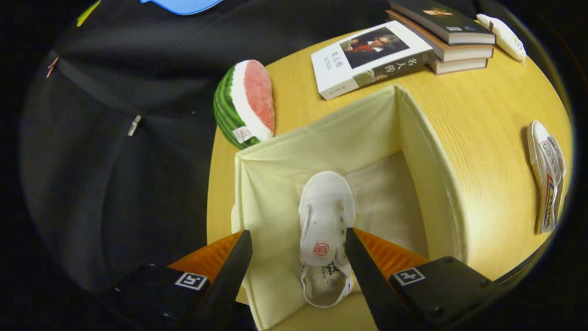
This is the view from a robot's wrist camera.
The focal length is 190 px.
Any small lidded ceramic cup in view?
no
Where in the image can you see a single book? Write "can't see it" for anything that's not in the picture.
(369,57)
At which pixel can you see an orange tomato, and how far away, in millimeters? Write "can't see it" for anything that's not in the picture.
can't see it
